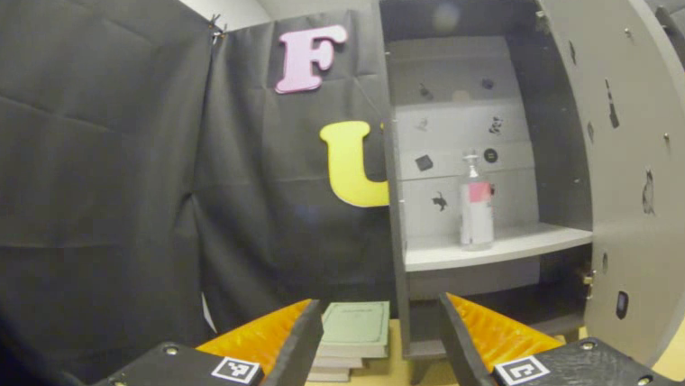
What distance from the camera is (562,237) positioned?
0.43m

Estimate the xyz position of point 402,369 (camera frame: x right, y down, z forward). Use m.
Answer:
(0.121, 0.487, 0.560)

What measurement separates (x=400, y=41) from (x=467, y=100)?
0.30m

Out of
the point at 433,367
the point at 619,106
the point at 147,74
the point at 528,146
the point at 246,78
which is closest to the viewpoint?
the point at 619,106

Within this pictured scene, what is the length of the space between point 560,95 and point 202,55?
1.39 m

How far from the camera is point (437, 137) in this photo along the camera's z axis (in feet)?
2.42

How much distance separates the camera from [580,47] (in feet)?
0.98

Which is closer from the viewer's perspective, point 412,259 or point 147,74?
point 412,259

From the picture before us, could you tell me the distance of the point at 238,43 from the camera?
113.0 centimetres

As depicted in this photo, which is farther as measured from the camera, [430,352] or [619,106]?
[430,352]

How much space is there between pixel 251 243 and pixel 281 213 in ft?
0.61

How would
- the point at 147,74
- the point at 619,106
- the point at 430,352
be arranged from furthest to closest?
the point at 147,74 → the point at 430,352 → the point at 619,106

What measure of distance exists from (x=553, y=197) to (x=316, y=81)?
0.93 meters

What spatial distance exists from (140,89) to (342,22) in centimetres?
90.4

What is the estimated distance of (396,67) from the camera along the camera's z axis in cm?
77.2

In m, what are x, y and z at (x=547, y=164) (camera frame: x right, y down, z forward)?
(0.507, -0.065, 0.582)

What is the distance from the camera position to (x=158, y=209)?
856mm

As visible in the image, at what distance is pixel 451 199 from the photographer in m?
0.72

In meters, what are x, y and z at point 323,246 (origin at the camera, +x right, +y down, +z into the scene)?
(-0.067, 0.205, 0.952)

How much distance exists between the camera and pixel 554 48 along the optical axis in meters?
0.41

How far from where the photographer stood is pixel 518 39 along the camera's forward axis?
22.79 inches

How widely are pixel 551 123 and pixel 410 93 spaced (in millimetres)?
404

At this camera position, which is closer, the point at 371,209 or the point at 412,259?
the point at 412,259
